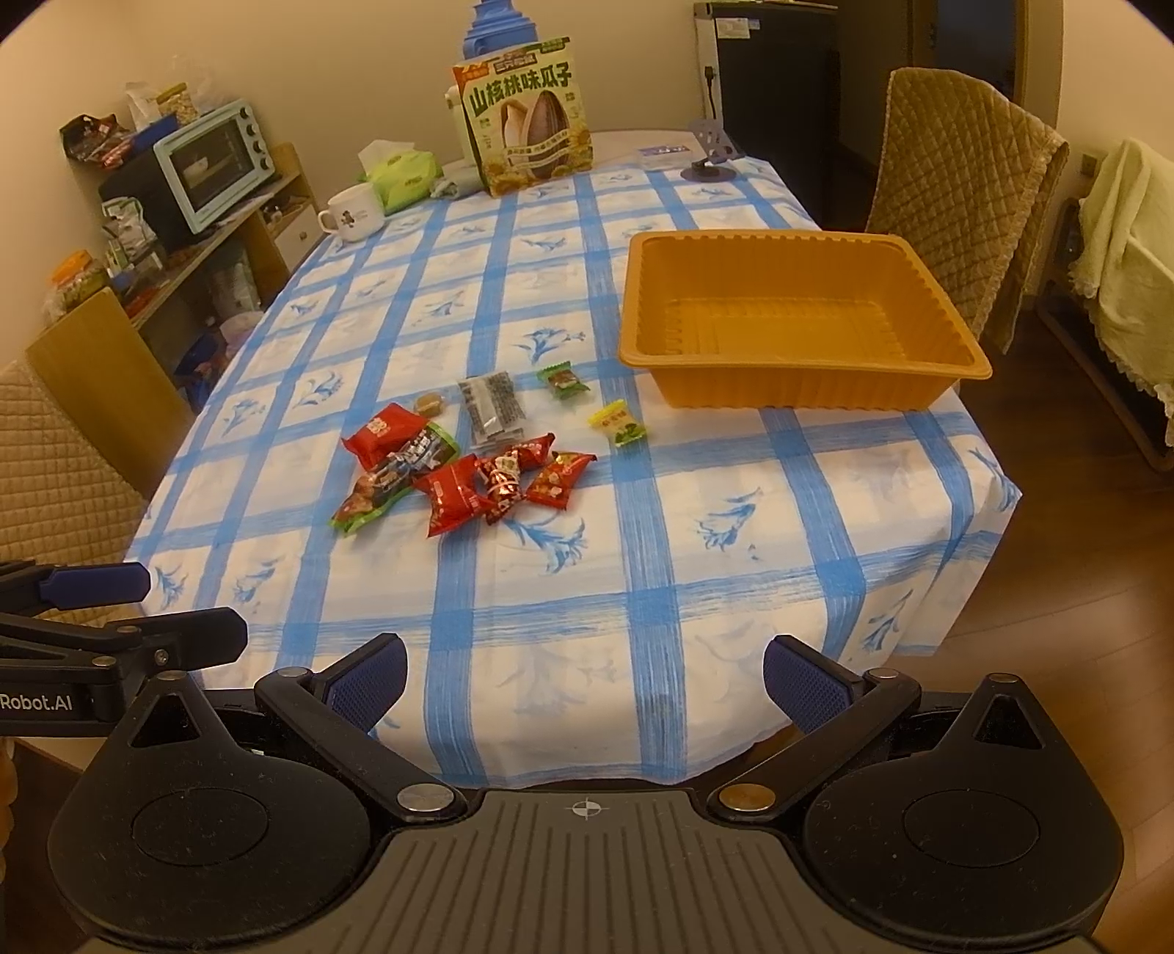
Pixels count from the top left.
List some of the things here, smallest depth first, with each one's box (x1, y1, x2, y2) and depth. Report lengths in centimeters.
1. red snack packet: [414, 455, 488, 537], 36.2 cm
2. red snack packet: [525, 452, 597, 509], 37.2 cm
3. red snack packet: [478, 448, 522, 525], 37.5 cm
4. green candy packet: [329, 423, 459, 534], 38.6 cm
5. red snack packet: [342, 403, 429, 470], 41.9 cm
6. clear plastic snack packet: [459, 371, 525, 453], 42.0 cm
7. green candy packet: [537, 362, 591, 400], 43.3 cm
8. orange plastic bin: [619, 230, 991, 410], 47.8 cm
9. beige quilted chair: [867, 68, 1069, 352], 63.8 cm
10. white mug: [318, 183, 384, 242], 75.8 cm
11. green tissue pack: [366, 150, 441, 214], 83.1 cm
12. black refrigerator: [694, 2, 840, 224], 89.3 cm

